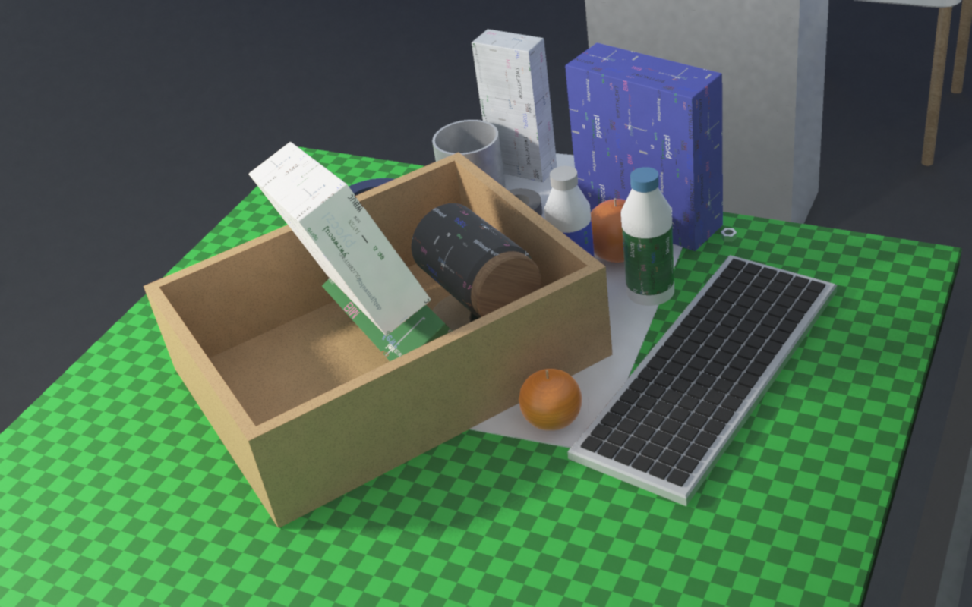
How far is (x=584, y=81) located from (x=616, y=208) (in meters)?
0.151

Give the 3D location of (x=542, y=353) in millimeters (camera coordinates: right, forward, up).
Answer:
(59, 1251, -52)

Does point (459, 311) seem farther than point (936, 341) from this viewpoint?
Yes

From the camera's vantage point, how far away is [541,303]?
121.3 cm

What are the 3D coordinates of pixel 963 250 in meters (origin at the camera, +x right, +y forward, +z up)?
(1.098, 2.780, 0.121)

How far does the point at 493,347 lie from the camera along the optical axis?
1.208 m

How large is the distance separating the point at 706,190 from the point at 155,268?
205.7 cm

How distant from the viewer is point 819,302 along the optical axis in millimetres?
1316

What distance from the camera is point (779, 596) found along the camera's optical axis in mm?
1041

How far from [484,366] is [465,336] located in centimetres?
5.0

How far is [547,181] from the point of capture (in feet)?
5.232

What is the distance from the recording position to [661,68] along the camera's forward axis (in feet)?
4.488

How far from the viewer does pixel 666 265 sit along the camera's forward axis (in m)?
1.339

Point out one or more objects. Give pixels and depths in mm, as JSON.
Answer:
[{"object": "bottle", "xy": [648, 240], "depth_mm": 1311}, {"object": "box", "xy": [517, 101], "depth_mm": 1533}]

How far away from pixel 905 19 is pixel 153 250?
2328 millimetres

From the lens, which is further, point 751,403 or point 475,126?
point 475,126

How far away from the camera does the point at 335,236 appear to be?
44.38 inches

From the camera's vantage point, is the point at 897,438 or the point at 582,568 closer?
the point at 582,568
